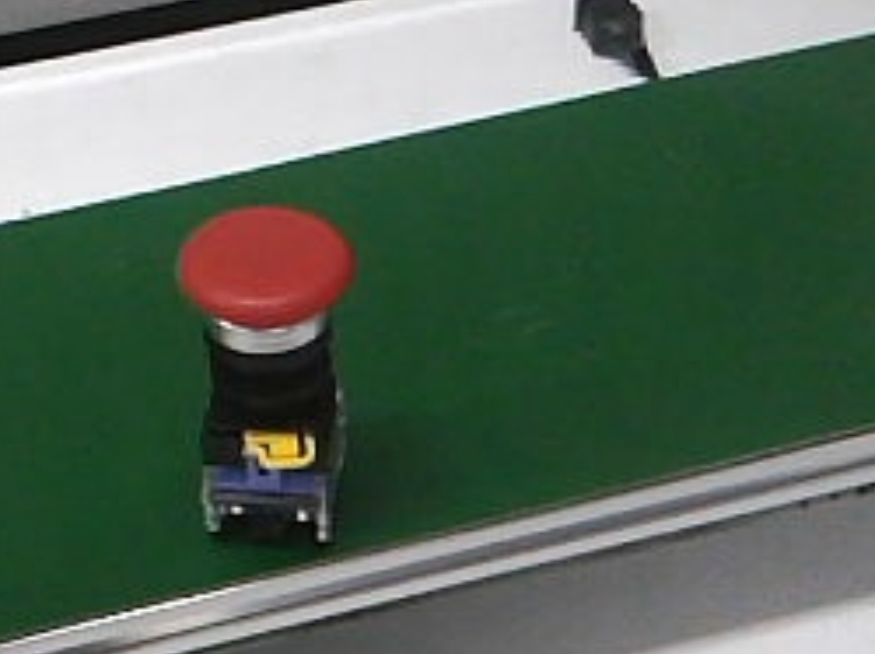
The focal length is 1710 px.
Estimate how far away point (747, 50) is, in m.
0.649
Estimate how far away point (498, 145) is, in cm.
50.6
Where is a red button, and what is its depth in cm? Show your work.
Location: (260, 264)
Opposite edges: (180, 267), (355, 267)
Size in pixels = 355 - 180 = 175 px
True size ≈ 3.6 cm
Distance = focal length * true size / size in pixels = 1710 * 3.6 / 175 = 35.2 cm
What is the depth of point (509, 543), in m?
0.413
